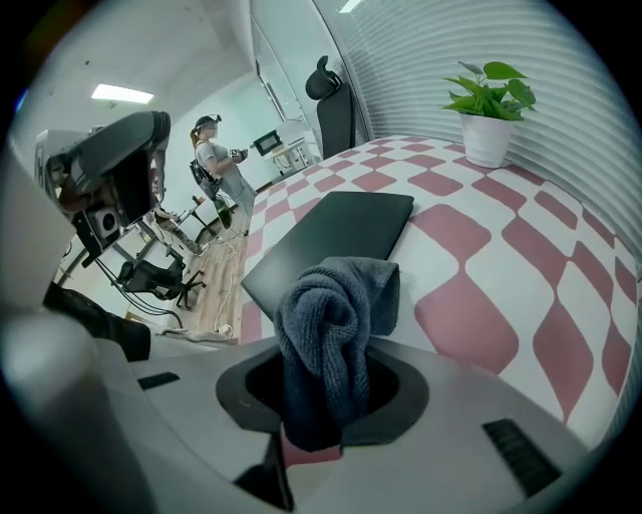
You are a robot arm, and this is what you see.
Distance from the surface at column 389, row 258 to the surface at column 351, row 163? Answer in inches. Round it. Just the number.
14
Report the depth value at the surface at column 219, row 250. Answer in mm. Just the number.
2269
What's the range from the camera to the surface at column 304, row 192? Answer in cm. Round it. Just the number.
35
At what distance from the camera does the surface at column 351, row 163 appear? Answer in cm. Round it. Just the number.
38
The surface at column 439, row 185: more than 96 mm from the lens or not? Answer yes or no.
Yes
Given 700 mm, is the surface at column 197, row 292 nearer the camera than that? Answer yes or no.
No
